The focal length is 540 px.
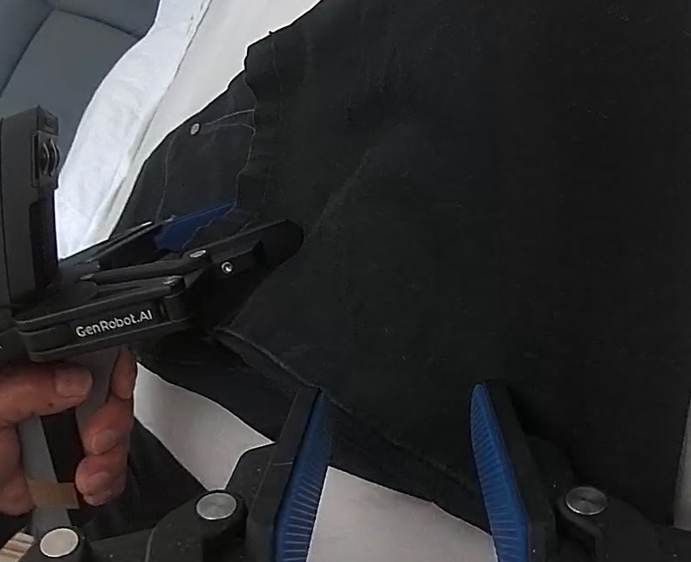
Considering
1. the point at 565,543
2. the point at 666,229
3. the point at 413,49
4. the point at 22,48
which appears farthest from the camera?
the point at 22,48

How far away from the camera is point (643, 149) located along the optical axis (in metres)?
0.095

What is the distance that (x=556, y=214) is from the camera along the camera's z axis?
4.30 inches

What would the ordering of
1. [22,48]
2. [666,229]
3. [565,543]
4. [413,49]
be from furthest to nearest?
[22,48], [413,49], [666,229], [565,543]

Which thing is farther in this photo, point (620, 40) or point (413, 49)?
point (413, 49)

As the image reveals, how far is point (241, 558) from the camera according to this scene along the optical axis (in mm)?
66

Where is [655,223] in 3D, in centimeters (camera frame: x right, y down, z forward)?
(5.8, -1.1, 9.2)

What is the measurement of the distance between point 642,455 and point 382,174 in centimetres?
10.8

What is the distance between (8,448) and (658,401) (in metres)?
0.228

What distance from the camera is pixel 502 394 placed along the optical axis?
0.103 metres

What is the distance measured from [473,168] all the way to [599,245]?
4.2cm

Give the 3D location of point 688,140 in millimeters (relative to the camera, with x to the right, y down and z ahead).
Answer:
(65, -28, 88)

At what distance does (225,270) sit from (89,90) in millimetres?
1783

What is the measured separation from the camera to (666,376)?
0.085 meters

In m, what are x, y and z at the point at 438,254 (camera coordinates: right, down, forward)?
(0.023, -0.007, 0.137)

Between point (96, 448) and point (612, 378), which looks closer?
point (612, 378)

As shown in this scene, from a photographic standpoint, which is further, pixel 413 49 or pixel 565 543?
pixel 413 49

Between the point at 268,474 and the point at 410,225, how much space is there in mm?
84

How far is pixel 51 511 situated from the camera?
196mm

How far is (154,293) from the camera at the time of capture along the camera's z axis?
169 mm

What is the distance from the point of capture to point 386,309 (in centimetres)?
14.7

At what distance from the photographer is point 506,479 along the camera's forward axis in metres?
0.079

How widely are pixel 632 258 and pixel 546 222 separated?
0.022m
